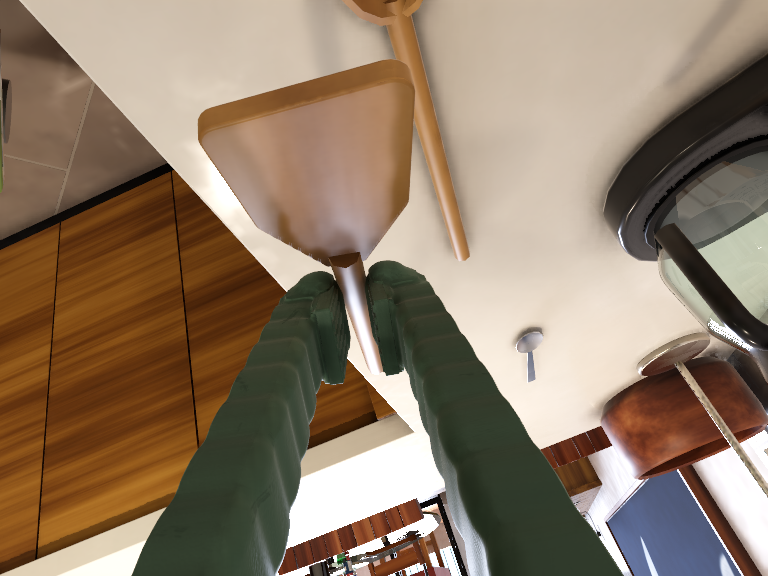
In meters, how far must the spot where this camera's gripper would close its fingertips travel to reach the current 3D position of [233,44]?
0.14

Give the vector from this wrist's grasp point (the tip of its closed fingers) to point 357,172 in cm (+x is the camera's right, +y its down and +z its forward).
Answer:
(0.4, -4.5, -8.2)

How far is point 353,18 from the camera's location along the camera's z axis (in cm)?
24.6

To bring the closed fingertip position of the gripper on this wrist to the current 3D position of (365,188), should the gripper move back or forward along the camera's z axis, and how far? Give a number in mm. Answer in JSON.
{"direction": "back", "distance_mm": 74}

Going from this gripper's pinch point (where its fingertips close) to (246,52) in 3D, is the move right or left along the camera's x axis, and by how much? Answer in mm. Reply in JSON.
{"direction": "left", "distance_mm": 53}

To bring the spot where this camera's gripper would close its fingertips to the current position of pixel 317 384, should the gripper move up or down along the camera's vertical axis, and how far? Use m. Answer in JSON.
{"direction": "down", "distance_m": 0.024}

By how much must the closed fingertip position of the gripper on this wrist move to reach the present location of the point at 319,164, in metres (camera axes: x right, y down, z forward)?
(-0.006, -0.046, -0.089)

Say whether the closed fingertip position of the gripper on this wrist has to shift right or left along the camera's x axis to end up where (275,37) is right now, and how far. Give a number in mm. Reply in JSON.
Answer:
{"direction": "left", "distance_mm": 39}

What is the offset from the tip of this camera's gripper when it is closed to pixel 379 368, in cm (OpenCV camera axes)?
(0.9, 4.7, 13.7)

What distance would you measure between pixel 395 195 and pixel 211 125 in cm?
6.2

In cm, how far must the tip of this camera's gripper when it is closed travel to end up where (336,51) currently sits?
13.2

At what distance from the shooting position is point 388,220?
181mm

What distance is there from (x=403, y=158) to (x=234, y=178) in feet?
0.16

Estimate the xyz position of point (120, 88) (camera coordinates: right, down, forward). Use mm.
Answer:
(-123, -93, 239)

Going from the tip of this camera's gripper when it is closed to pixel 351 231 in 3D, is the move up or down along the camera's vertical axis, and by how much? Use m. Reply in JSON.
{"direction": "up", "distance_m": 0.032}

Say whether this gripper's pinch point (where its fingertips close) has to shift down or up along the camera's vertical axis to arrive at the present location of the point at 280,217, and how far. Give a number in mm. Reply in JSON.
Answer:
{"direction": "up", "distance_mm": 34}

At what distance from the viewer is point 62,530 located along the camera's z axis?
89.6cm

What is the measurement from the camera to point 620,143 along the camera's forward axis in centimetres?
37.9

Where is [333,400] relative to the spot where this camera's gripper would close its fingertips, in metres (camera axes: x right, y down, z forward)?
(-0.074, 0.180, 0.640)

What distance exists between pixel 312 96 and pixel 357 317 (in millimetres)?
147
